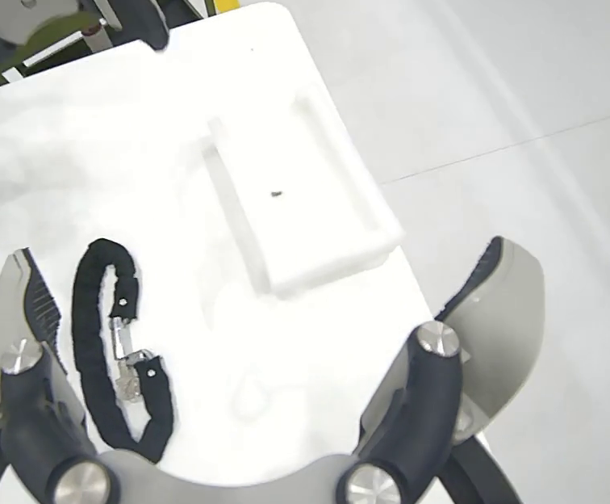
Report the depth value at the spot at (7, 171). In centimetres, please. The depth is 52.9 centimetres.
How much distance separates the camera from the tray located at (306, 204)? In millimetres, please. About 497 millimetres from the camera.
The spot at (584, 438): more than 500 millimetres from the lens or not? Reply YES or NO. YES
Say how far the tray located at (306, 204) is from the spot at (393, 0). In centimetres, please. They're about 135.5 centimetres apart.
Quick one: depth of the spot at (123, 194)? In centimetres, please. 51.6 centimetres from the camera.
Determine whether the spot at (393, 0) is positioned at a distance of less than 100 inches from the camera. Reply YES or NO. YES
